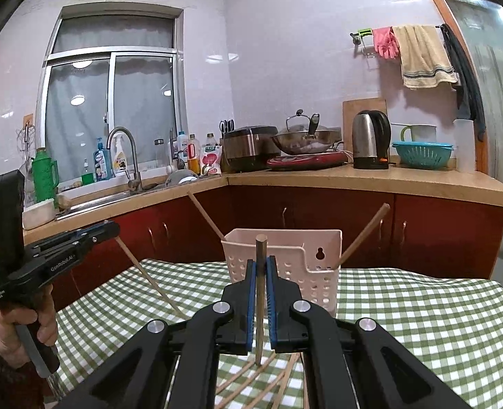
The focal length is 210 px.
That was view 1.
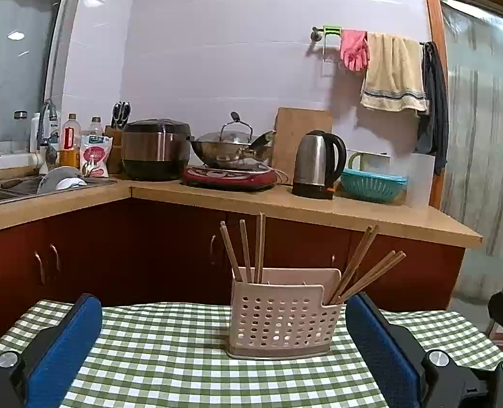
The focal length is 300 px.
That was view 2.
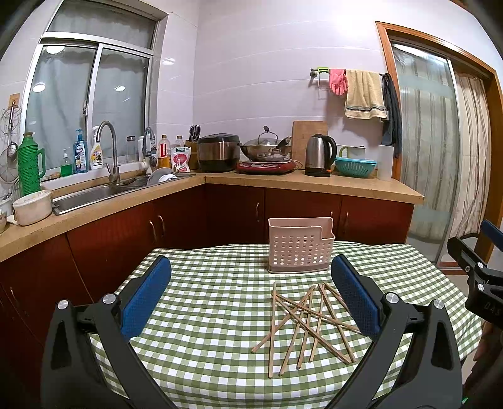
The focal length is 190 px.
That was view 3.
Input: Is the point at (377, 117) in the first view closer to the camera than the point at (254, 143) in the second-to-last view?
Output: yes
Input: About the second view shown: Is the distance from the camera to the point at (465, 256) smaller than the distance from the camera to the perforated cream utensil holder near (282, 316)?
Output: no
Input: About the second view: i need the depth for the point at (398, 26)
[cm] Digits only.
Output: 111.3
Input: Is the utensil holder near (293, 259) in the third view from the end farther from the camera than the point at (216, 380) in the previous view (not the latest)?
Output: no
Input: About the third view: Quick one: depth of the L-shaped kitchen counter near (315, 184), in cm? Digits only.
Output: 82.1
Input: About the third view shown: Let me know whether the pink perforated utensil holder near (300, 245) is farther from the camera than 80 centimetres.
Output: no
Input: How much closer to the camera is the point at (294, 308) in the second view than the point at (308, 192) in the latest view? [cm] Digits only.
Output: 41.3
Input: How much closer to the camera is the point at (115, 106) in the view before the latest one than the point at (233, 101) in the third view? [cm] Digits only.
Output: 29.7
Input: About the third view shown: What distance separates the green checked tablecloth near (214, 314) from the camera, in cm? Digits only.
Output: 36.7
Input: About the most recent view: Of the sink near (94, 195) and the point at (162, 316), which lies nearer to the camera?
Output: point at (162, 316)
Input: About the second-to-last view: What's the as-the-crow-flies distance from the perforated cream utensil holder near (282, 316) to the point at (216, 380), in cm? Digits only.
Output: 14.5
